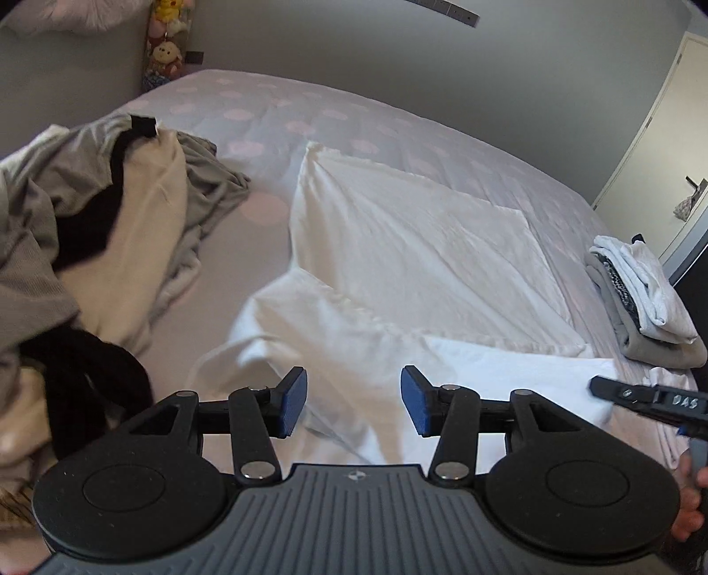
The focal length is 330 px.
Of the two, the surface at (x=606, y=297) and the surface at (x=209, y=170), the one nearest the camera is the surface at (x=209, y=170).
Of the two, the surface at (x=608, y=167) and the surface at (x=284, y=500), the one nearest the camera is the surface at (x=284, y=500).
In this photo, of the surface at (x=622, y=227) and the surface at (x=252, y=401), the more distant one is the surface at (x=622, y=227).
